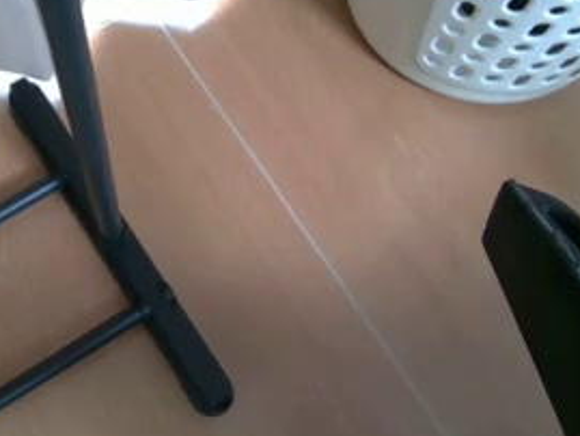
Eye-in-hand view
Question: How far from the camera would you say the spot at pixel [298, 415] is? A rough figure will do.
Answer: Depth: 0.70 meters.

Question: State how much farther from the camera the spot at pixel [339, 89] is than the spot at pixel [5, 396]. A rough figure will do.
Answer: Something like 0.19 meters.

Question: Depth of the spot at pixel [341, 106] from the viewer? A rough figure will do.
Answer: I'd estimate 0.83 meters.

